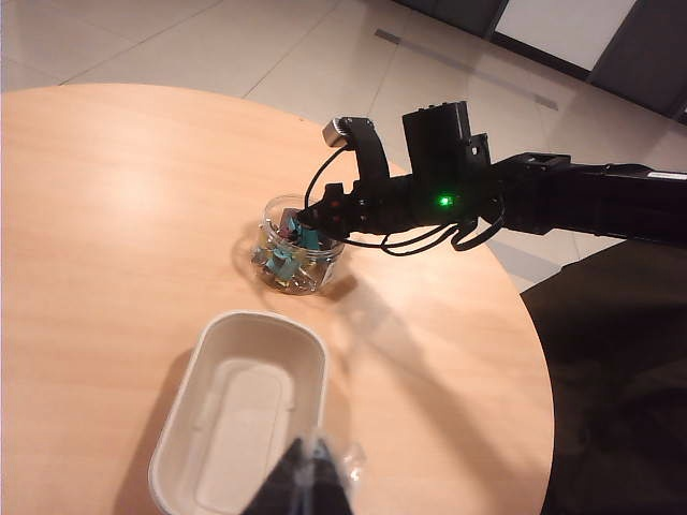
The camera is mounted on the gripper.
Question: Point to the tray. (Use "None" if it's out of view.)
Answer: [242, 420]

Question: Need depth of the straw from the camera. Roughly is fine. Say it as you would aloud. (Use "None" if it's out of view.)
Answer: None

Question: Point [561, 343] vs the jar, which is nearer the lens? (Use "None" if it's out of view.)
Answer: the jar

